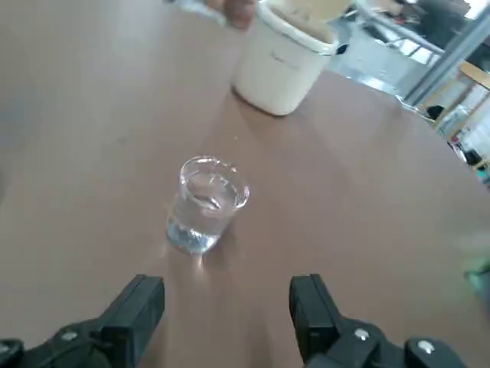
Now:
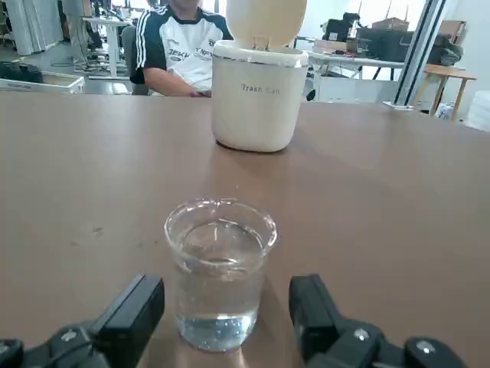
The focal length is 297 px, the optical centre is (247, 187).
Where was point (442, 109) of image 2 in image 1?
[458, 111]
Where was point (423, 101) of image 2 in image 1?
[444, 95]
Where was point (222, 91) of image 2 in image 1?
[252, 51]
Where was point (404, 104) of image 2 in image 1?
[413, 104]
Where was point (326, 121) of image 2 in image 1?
[334, 98]
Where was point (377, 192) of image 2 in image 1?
[340, 181]
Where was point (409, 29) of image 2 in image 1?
[467, 15]
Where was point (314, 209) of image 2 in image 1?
[286, 179]
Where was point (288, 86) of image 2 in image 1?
[308, 67]
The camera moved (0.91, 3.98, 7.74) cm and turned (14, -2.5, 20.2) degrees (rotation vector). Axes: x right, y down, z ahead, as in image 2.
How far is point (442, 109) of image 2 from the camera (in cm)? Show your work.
Same point in image 1: (458, 111)
Lens distortion: small
Corrected for the turn = (458, 111) rotated by (-14, 2.5, -20.2) degrees = (438, 115)
Shift in y = 115 - 109 = 6 px, too small to triangulate
Depth by eye ≈ 296.8 cm
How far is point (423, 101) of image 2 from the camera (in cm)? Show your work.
Same point in image 1: (444, 95)
Lens distortion: small
Corrected for the turn = (444, 95) rotated by (-14, 2.5, -20.2) degrees = (418, 107)
Shift in y = 107 - 101 = 6 px, too small to triangulate
Depth by eye ≈ 281.9 cm
